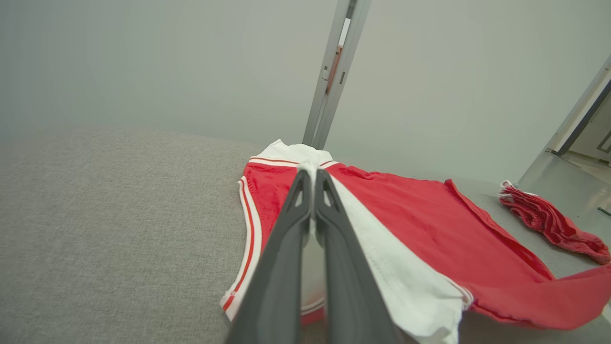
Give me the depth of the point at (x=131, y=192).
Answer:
10.1 in
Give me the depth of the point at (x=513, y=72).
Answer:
29.5 in
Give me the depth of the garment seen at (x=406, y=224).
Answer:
12.6 in
